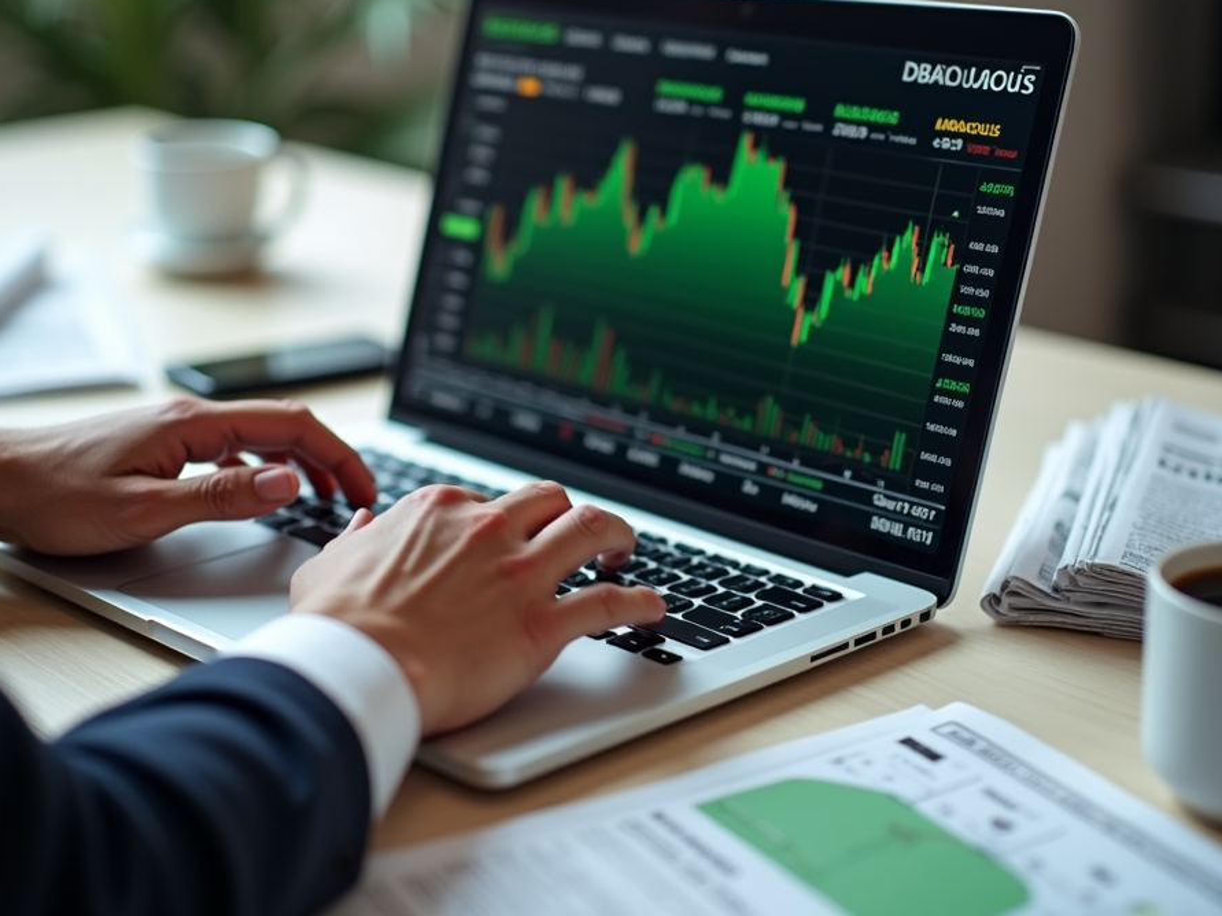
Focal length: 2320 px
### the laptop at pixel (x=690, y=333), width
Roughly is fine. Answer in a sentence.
To fit around the laptop at pixel (x=690, y=333), the fingers should spread 30 centimeters.

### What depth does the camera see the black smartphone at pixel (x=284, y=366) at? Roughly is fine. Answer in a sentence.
Relative to the camera, the black smartphone at pixel (x=284, y=366) sits at a depth of 121 centimeters.

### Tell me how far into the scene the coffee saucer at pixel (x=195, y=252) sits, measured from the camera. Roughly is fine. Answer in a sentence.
The coffee saucer at pixel (x=195, y=252) lies at roughly 141 centimeters from the camera.

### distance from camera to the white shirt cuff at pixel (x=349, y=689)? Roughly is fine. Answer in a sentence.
Along the camera's viewing axis, the white shirt cuff at pixel (x=349, y=689) is 78 centimeters out.

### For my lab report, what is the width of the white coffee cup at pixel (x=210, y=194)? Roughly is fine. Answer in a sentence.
The physical width of the white coffee cup at pixel (x=210, y=194) comes out to 10 centimeters.

